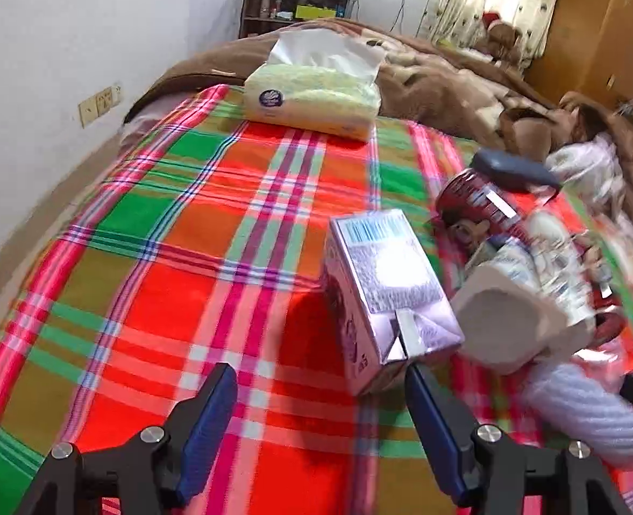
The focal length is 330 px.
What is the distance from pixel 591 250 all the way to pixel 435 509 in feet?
0.74

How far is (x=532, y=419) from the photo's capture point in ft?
0.47

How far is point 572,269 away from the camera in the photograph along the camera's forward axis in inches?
6.14

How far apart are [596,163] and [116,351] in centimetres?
89.5

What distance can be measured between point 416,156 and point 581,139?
800mm

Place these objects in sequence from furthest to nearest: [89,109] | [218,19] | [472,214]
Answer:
[218,19]
[89,109]
[472,214]

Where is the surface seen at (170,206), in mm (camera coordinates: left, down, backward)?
(101, -36, -212)

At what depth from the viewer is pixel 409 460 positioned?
12.6 cm

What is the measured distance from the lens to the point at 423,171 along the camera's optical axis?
308 mm

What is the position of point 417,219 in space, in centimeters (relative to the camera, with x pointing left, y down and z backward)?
(-7.8, -3.0, -24.9)

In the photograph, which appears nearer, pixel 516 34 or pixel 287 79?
pixel 287 79

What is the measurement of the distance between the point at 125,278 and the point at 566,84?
247.2 cm

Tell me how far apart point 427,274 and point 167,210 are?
0.565ft

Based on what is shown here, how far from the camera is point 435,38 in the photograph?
6.507ft

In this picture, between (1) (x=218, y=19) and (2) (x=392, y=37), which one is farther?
(1) (x=218, y=19)

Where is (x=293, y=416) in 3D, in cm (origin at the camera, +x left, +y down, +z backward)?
(1.1, 7.0, -13.5)

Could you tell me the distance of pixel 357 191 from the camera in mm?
260

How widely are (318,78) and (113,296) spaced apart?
27.7cm

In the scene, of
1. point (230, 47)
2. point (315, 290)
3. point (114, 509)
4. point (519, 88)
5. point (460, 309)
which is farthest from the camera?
point (519, 88)

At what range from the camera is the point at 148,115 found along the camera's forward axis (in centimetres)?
43.9

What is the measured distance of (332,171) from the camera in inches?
10.89

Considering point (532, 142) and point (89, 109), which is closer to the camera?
point (532, 142)

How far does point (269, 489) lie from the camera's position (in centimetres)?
11.0
